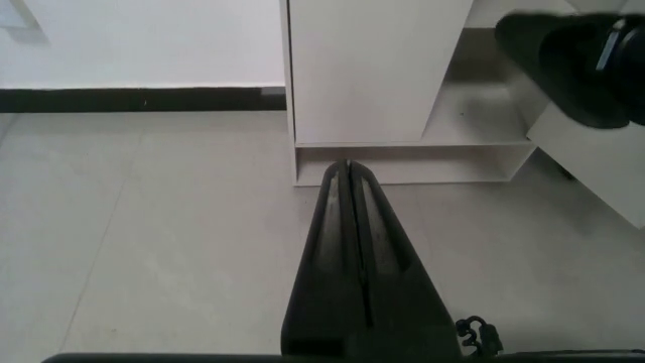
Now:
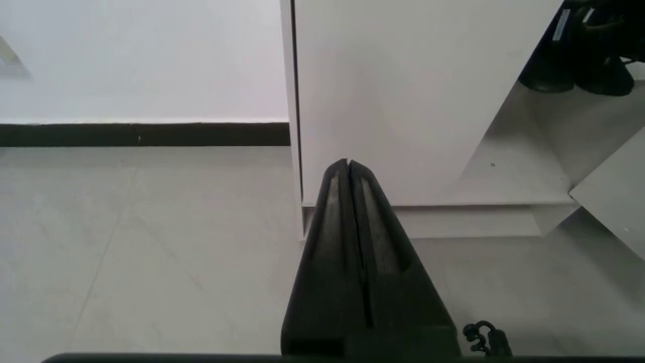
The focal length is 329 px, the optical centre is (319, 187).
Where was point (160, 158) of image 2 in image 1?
[165, 121]
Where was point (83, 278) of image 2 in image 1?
[100, 220]
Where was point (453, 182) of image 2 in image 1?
[425, 121]
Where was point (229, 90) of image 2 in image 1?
[228, 55]
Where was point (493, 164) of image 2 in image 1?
[461, 113]
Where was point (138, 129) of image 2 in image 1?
[145, 94]
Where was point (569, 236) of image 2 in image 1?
[531, 181]
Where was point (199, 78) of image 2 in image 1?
[201, 43]
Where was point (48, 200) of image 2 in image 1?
[64, 157]
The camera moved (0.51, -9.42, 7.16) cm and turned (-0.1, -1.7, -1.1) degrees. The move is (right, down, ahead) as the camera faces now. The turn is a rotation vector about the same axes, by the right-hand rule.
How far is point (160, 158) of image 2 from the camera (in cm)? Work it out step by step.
In image 1: (165, 121)
Lens distortion: small
With the camera's turn undone = (165, 121) rotated by (0.1, 1.7, 1.1) degrees = (178, 118)
Shift in y = 118 − 158 = -40 px
Pixels from centre = 118 − 187 = -69 px
Depth = (focal length × move down − pixels from centre × move ahead) ÷ shift = (329 × (-9.42) − (-69) × 7.16) ÷ (-40) = (-3099.18 − (-494.04)) ÷ (-40) = -2605.14 ÷ (-40) = 65.1 cm
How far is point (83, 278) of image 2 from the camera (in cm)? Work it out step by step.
In image 1: (100, 220)
Lens distortion: small
With the camera's turn undone = (100, 220) rotated by (0.1, 1.7, 1.1) degrees = (113, 215)
Shift in y = 215 − 278 = -63 px
Pixels from centre = 215 − 187 = 28 px
Depth = (focal length × move down − pixels from centre × move ahead) ÷ shift = (329 × (-9.42) − 28 × 7.16) ÷ (-63) = (-3099.18 − 200.48) ÷ (-63) = -3299.66 ÷ (-63) = 52.4 cm
